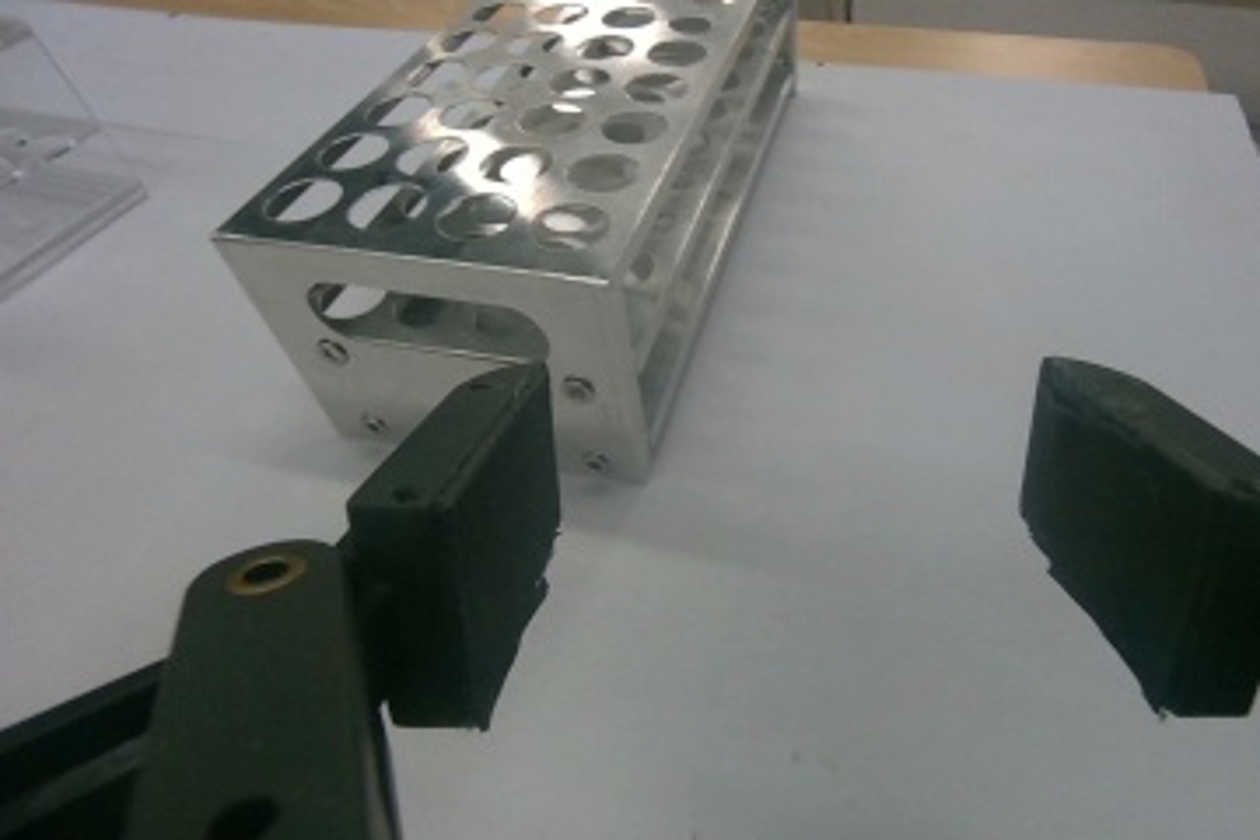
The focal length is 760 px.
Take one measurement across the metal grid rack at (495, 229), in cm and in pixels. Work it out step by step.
Real size: about 13.1 cm
Opposite edges: (290, 172), (725, 242)
Size in the image = sqrt((725 - 290)^2 + (242 - 172)^2) = 441 px
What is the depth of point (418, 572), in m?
0.071
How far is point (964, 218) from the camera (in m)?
0.300
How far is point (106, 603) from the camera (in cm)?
20.0
